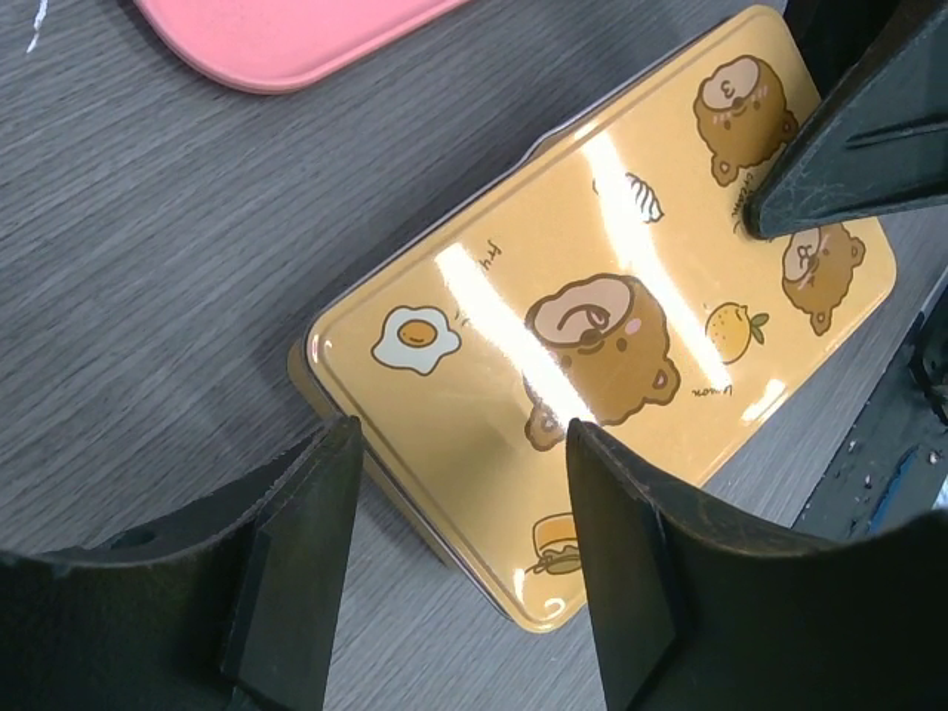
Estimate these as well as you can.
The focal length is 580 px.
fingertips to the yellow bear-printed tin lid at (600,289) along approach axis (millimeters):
42
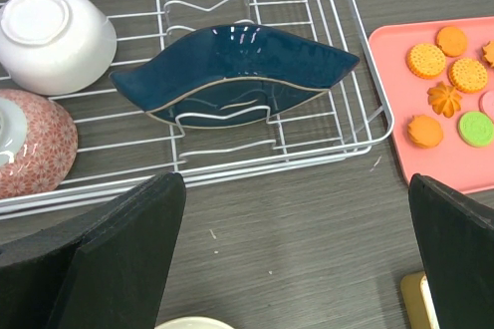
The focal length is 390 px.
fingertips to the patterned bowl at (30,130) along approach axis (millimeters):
134
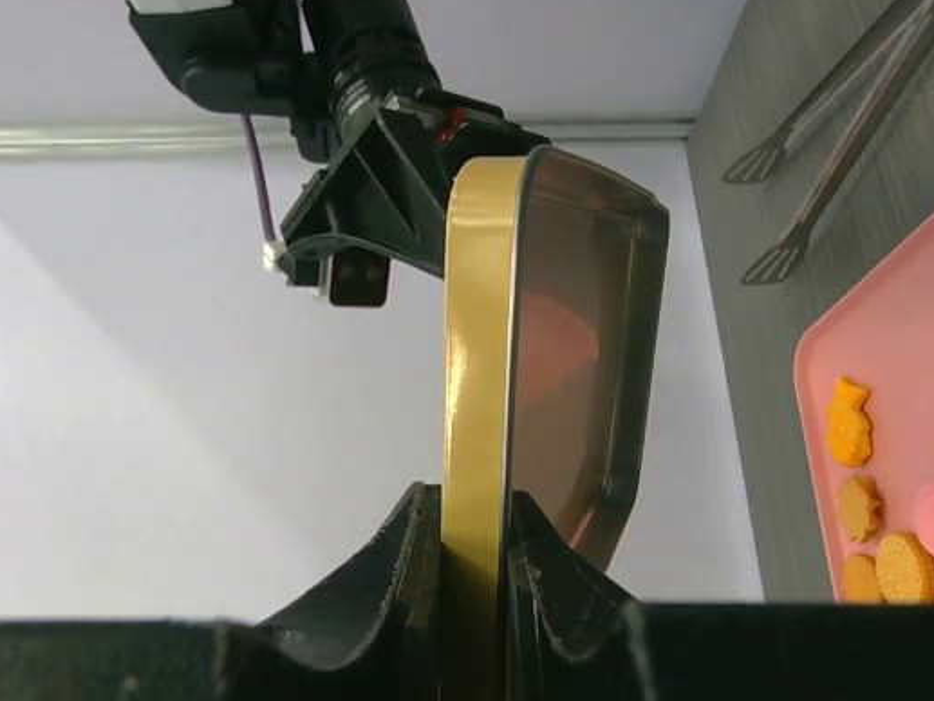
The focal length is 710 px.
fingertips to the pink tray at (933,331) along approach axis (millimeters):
216
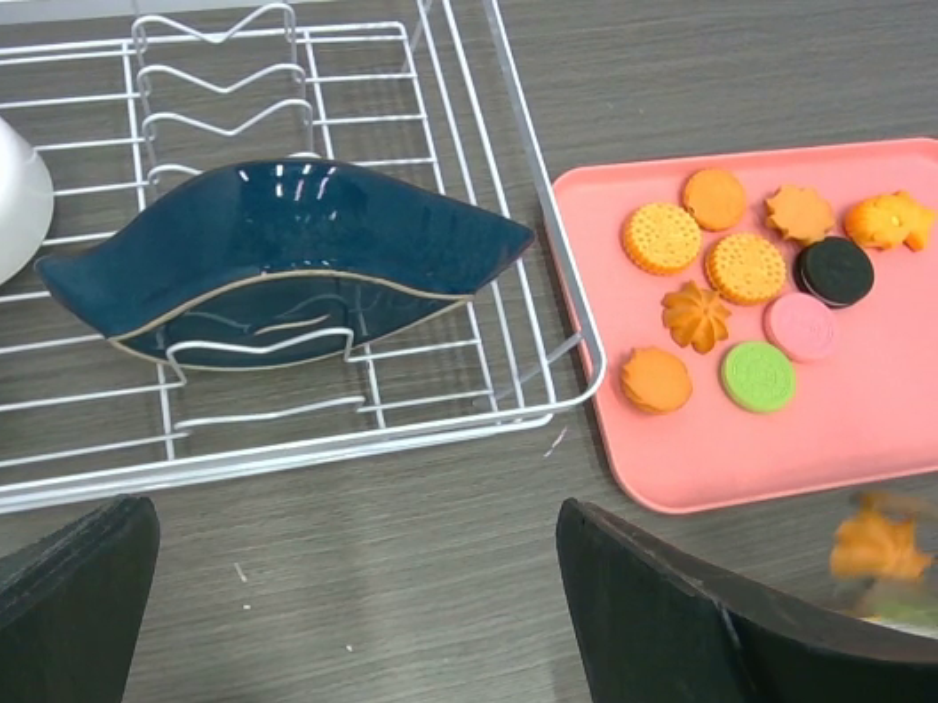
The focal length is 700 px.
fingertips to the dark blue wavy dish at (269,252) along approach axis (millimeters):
135
